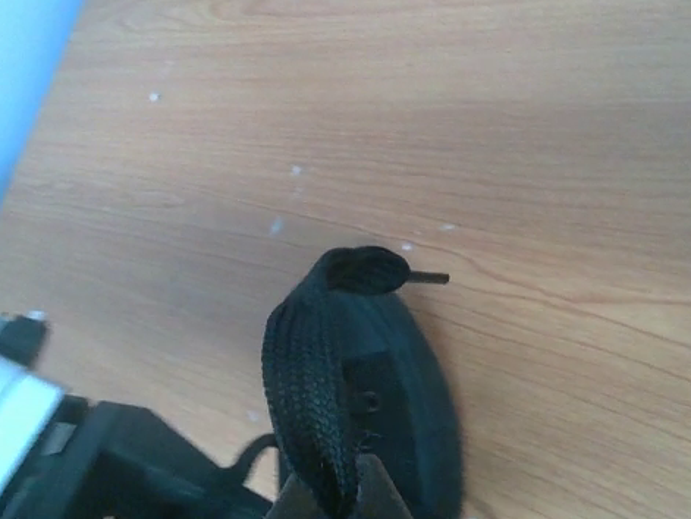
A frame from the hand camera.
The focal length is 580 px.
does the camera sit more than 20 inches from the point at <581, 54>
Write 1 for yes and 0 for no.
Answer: 0
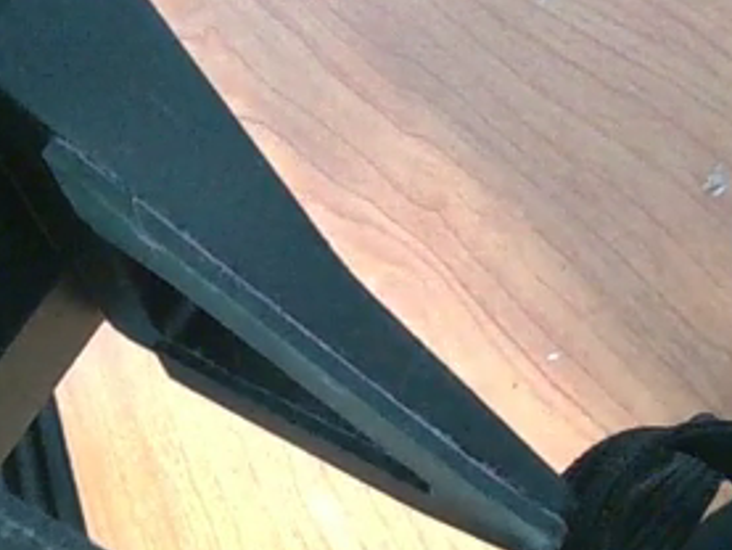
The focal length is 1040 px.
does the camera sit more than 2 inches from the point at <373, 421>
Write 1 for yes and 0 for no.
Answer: 1
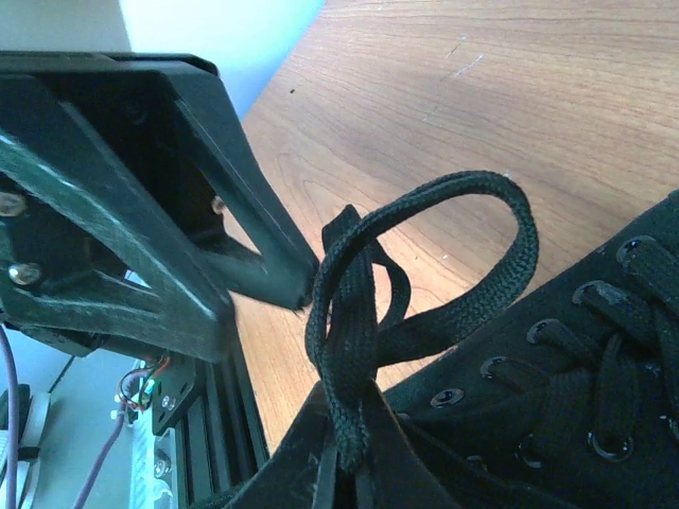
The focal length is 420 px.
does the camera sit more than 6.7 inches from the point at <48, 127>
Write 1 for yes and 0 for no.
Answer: 0
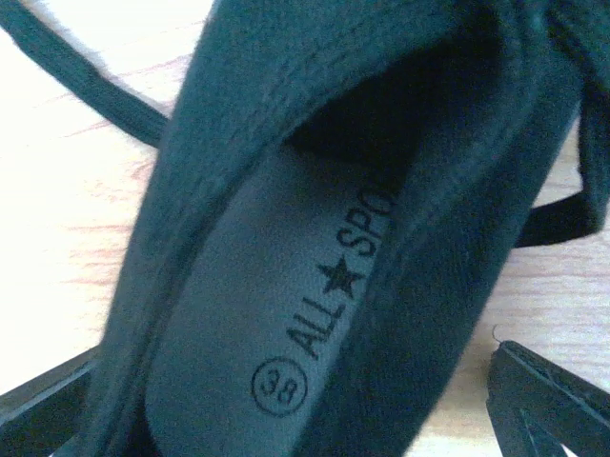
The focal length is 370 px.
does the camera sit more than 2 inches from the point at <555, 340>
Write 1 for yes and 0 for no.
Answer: 1
